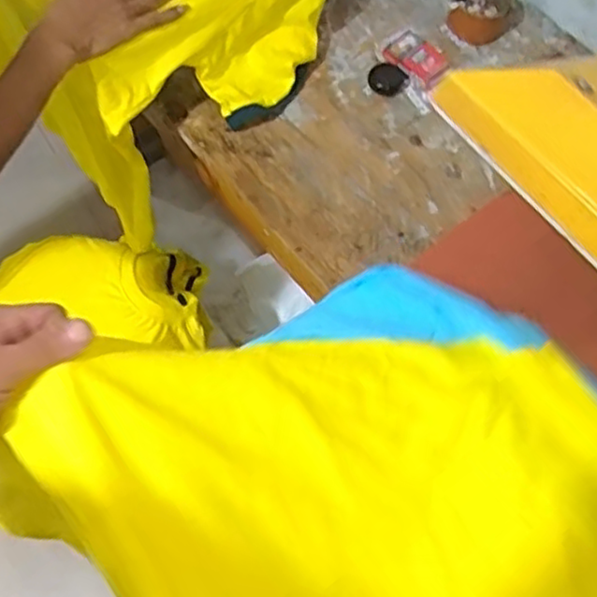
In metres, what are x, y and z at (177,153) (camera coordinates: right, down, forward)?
(-0.317, -0.378, 1.781)

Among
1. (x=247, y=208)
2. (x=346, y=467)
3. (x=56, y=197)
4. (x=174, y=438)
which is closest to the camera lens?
(x=174, y=438)

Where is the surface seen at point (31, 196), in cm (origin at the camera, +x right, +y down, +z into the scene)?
(-70.1, -26.6, 179.4)

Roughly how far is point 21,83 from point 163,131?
1.069 meters

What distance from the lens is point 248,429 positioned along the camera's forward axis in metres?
0.504

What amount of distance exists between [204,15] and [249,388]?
1.654 feet

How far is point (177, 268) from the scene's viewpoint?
1109mm

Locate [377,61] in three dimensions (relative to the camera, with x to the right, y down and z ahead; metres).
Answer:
(0.109, -0.328, 0.934)

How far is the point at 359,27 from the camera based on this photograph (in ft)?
3.158

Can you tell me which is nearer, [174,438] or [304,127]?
[174,438]

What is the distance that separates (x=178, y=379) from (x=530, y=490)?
0.294 meters

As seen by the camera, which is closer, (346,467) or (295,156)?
(346,467)

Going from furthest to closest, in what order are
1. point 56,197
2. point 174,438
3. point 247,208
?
point 56,197, point 247,208, point 174,438

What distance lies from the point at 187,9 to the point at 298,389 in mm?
502

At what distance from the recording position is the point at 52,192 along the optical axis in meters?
1.809

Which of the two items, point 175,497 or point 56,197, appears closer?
point 175,497

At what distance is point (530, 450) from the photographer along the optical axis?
551mm

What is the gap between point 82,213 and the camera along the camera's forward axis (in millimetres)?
1589

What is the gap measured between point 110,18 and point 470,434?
1.830 ft

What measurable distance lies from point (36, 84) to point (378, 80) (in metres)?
0.440

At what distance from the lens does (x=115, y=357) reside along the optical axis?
44.1cm

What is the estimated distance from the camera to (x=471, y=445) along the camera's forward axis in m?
0.553

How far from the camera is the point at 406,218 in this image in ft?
2.709
